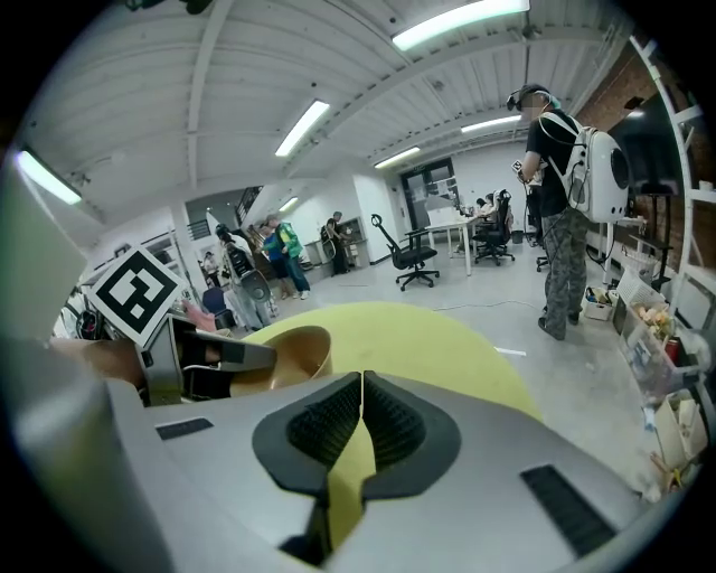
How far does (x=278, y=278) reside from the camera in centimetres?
366.7

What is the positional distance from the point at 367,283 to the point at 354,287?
261 millimetres

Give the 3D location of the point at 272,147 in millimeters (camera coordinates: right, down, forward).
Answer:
(-1672, -2638, 2361)

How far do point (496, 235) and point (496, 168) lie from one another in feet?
10.38

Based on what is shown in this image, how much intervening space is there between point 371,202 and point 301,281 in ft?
9.83

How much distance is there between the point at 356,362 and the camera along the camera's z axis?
0.26 metres

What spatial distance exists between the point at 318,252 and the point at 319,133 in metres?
3.51

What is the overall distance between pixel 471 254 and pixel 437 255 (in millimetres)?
786

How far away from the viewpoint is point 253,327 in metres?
2.29

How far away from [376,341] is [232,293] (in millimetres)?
2762

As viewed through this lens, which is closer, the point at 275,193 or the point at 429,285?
the point at 429,285

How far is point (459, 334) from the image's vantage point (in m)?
0.25

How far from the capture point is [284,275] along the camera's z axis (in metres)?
3.65

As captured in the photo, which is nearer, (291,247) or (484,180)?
(291,247)

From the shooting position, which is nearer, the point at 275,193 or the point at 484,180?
the point at 484,180

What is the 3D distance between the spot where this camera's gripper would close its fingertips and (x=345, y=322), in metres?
0.28

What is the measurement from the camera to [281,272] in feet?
11.72

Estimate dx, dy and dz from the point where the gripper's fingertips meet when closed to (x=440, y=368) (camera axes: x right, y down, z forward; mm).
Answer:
(107, 49, 91)

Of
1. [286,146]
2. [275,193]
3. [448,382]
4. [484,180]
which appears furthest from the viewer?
[275,193]

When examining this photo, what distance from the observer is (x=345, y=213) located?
14.650 ft

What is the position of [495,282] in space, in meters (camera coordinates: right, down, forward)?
(1.684, -0.092, 1.842)

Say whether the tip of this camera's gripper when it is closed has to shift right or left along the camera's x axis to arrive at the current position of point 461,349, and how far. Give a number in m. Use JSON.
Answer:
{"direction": "right", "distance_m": 0.147}

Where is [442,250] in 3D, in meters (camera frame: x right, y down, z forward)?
(2.055, -1.025, 4.087)

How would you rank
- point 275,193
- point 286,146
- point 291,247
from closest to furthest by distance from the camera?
1. point 286,146
2. point 291,247
3. point 275,193

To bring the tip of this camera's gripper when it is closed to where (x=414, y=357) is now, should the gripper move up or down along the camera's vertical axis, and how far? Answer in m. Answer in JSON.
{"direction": "down", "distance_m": 0.046}

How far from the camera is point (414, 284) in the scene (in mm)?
2483

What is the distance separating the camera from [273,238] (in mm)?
3098
